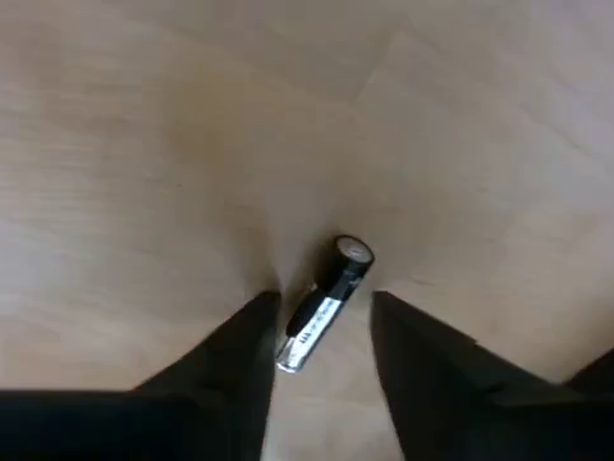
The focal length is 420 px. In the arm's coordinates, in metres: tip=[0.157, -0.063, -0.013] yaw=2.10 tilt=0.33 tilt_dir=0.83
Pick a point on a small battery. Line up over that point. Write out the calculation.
Small battery: pixel (324, 301)
Spot straight below the gripper: (328, 304)
Offset right in the image ≈ -0.003 m
Offset up in the image ≈ 0.009 m
Image right, in the arm's axes = (cos(yaw), sin(yaw)) = (cos(2.10), sin(2.10)) = (-0.505, 0.863)
Image up, in the arm's axes = (-sin(yaw), cos(yaw)) = (-0.863, -0.505)
Move = offset right × image right + offset up × image up = -0.003 × (-0.505, 0.863) + 0.009 × (-0.863, -0.505) = (-0.006, -0.007) m
Goal = tip + move = (0.157, -0.063) + (-0.006, -0.007) = (0.151, -0.070) m
Length of the move = √((-0.006)² + (-0.007)²) = 0.009 m
Lined up already (within 0.02 m)? 0.009 < 0.02, so yes
